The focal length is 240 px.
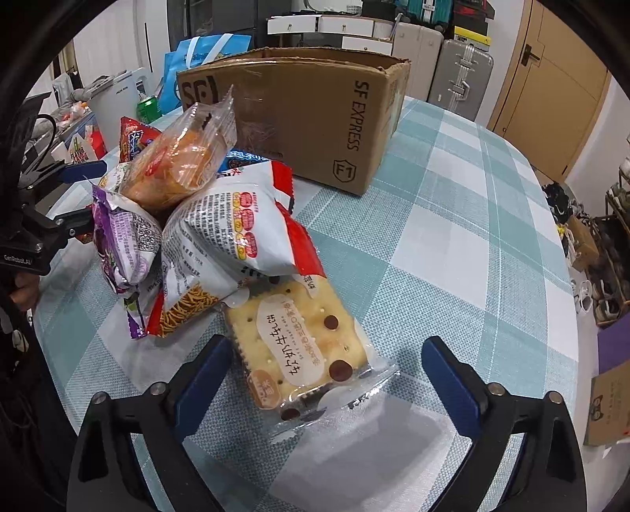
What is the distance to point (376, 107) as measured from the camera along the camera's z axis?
121mm

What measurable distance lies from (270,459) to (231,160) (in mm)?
182

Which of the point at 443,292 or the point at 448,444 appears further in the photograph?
the point at 443,292

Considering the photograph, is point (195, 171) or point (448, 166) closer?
point (195, 171)

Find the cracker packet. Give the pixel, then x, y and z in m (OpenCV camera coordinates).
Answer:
(303, 343), at (-0.010, 0.029, 0.098)

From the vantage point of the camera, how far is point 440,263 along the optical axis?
0.160 meters

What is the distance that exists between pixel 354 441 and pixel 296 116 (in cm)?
20.5

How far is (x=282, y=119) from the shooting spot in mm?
153

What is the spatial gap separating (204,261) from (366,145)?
125 millimetres

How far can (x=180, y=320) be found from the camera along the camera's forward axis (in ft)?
0.330

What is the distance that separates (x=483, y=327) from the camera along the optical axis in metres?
0.134

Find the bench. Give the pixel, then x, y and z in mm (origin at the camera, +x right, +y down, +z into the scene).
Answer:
(453, 244), at (99, -22, 171)

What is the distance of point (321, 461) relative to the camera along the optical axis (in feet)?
0.298

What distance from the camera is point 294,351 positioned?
0.315ft

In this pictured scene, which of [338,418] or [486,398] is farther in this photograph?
[338,418]

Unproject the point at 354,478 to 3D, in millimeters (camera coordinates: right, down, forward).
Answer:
(13, 100, 86)

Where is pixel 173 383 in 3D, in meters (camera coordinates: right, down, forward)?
(-0.054, 0.039, 0.066)

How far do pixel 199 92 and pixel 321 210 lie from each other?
163 millimetres

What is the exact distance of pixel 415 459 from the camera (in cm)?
9.1
